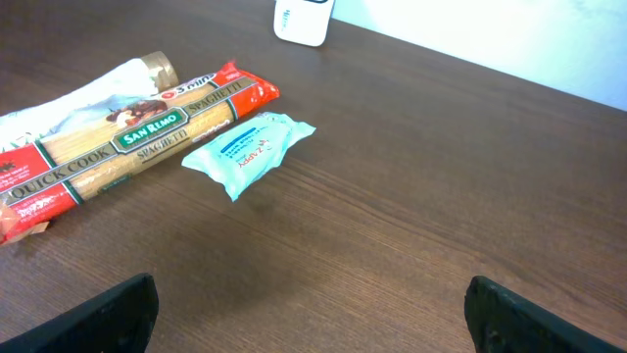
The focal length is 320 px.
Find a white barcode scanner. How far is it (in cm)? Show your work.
Position in the image: (295, 23)
Edge pixels: (274, 23), (328, 23)
Span in the image = 328 − 274 = 54 px
True span ≈ 9.1 cm
Distance from the camera = focal length × true span ÷ span in the image = 320 × 9.1 ÷ 54 = 53.9 cm
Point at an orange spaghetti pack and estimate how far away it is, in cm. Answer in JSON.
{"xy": [64, 168], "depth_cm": 28.9}
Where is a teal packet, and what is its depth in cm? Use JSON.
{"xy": [245, 152], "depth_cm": 32.5}
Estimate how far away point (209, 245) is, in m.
0.29
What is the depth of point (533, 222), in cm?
36.0
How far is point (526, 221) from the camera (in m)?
0.36
